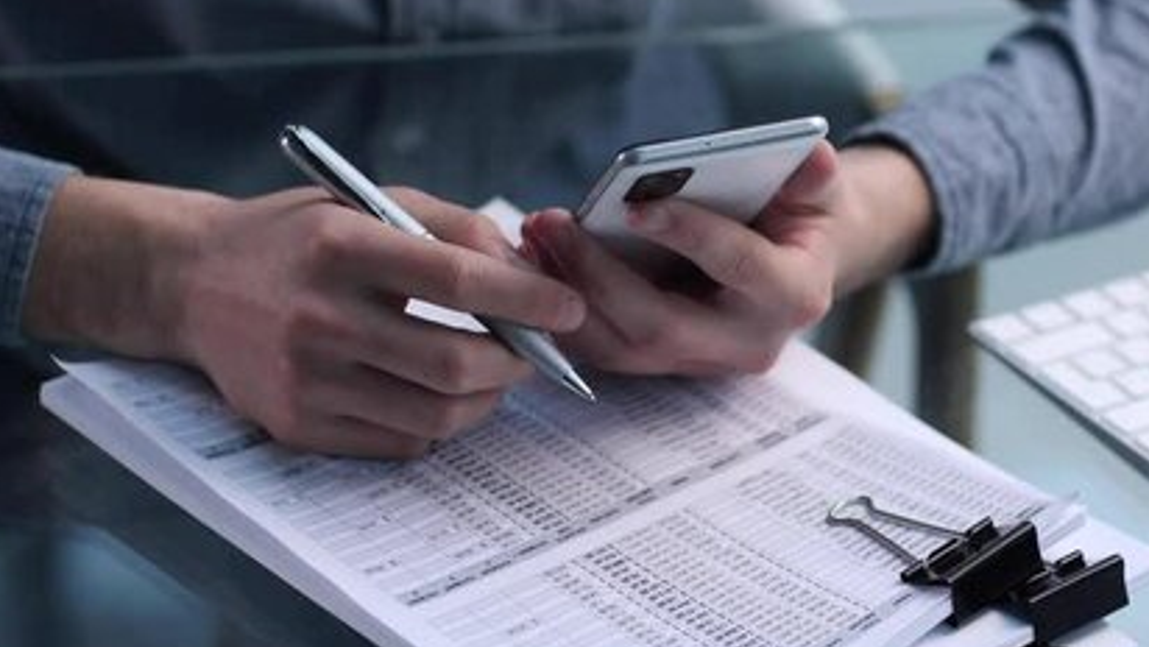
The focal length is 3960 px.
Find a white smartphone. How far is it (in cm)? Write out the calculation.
Position in the image: (695, 179)
Endpoints: (581, 224), (826, 129)
Span in pixels = √((826 − 581)² + (224 − 129)²) = 263 px
Actual span ≈ 8.1 cm
Distance = focal length × actual span / span in pixels = 3960 × 8.1 / 263 = 122.0 cm
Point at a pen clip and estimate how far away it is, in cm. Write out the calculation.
Position in the image: (324, 174)
Endpoints: (277, 138), (391, 224)
Span in pixels = √((391 − 277)² + (224 − 138)²) = 143 px
Actual span ≈ 4.5 cm
Distance = focal length × actual span / span in pixels = 3960 × 4.5 / 143 = 124.6 cm
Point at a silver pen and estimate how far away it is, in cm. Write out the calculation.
Position in the image: (408, 224)
Endpoints: (285, 126), (595, 400)
Span in pixels = √((595 − 285)² + (400 − 126)²) = 414 px
Actual span ≈ 12.9 cm
Distance = focal length × actual span / span in pixels = 3960 × 12.9 / 414 = 123.4 cm
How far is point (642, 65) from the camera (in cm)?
154.2
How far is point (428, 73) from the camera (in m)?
1.518
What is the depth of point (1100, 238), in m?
1.432
